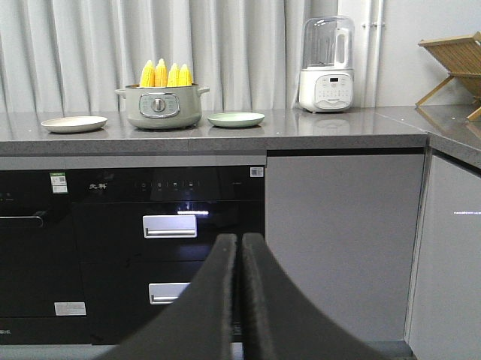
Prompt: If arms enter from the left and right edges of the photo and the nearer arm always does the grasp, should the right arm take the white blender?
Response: Yes

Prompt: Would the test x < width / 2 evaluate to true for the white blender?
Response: No

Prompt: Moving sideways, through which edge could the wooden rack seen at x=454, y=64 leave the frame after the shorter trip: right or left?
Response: Right

